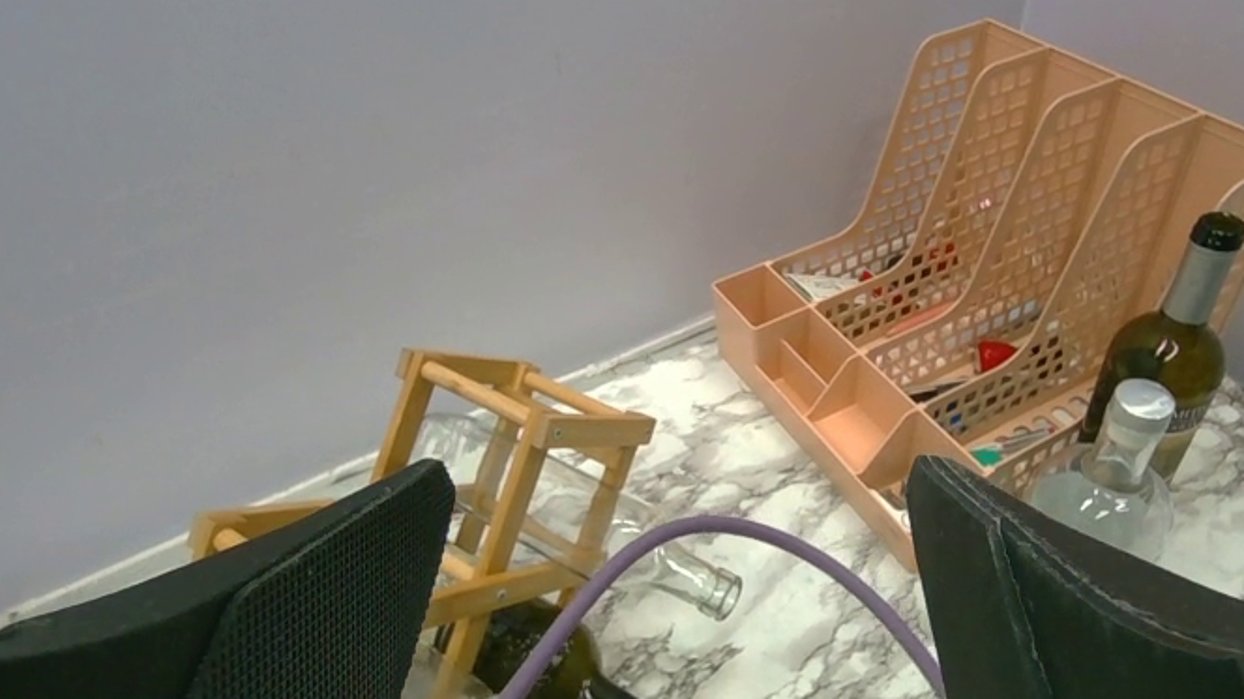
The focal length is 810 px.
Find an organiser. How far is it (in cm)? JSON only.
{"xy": [917, 334], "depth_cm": 74.3}
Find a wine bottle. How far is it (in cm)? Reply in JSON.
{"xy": [574, 690], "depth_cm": 50.8}
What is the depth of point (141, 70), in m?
0.52
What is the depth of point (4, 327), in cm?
56.8
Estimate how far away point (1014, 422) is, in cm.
75.9
